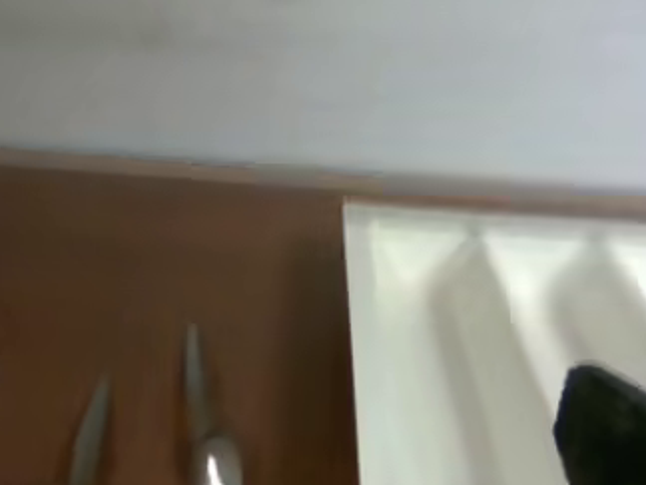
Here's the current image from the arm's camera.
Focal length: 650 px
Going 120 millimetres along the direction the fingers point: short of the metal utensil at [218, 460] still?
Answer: Yes
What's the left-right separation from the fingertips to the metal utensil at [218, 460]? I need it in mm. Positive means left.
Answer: 20
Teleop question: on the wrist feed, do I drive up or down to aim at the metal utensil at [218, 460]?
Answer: down
